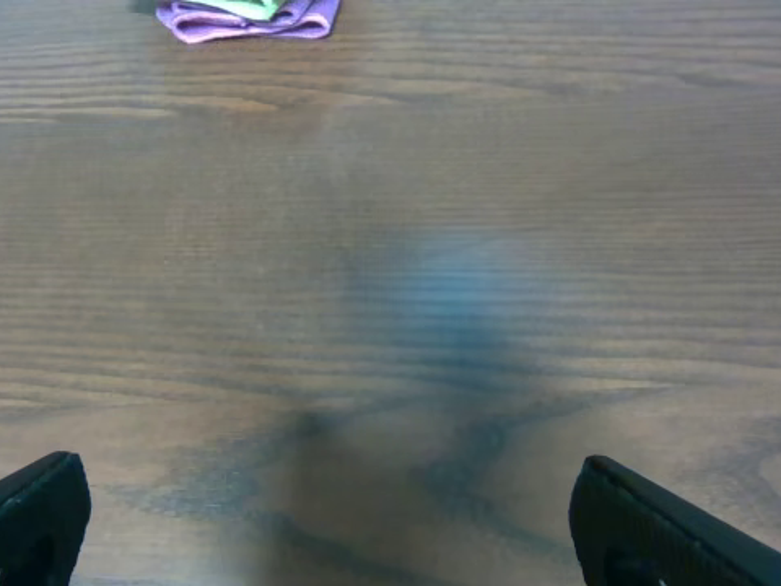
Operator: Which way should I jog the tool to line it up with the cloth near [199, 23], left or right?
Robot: Left
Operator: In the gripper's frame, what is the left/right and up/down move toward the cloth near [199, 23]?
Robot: 3.2 inches to the left, 3.1 inches up
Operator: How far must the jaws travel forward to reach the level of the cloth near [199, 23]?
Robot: 12.4 inches
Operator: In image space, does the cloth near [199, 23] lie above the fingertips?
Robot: Yes
